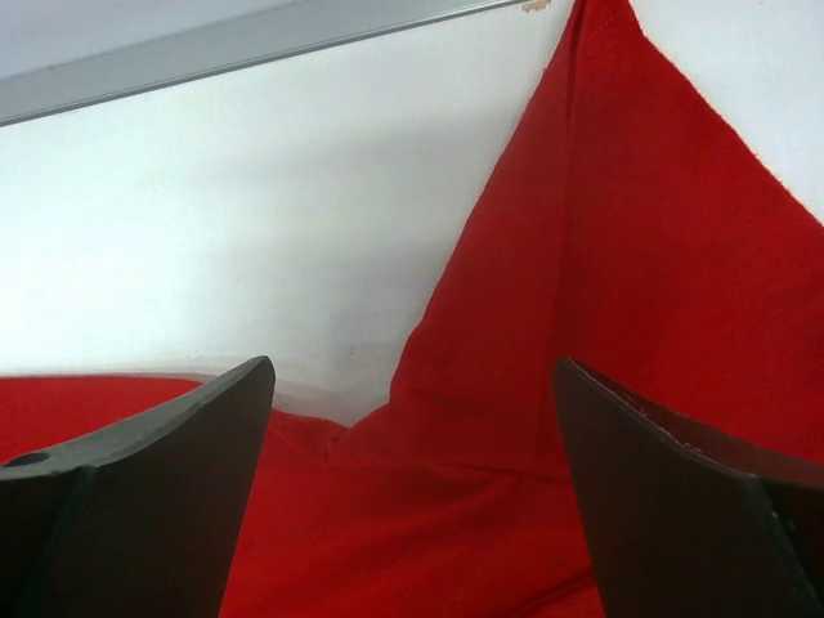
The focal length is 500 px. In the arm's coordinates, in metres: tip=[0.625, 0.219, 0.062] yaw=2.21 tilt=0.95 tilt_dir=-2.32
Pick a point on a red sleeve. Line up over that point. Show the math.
Red sleeve: pixel (617, 259)
Spot straight below the gripper: (433, 368)
Offset right in the image ~ 0.064 m
Offset up in the image ~ 0.037 m
Image right, in the arm's axes = (cos(yaw), sin(yaw)) = (cos(2.21), sin(2.21)) = (-0.597, 0.803)
Image up, in the arm's axes = (-sin(yaw), cos(yaw)) = (-0.803, -0.597)
Move = offset right * image right + offset up * image up = 0.064 * (-0.597, 0.803) + 0.037 * (-0.803, -0.597) = (-0.068, 0.029) m
Target = tip + move = (0.625, 0.219) + (-0.068, 0.029) = (0.557, 0.248) m
Distance to move = sqrt((-0.068)**2 + 0.029**2) = 0.074 m
Lined up to begin with (within 0.02 m)? 0.074 >= 0.02, so no
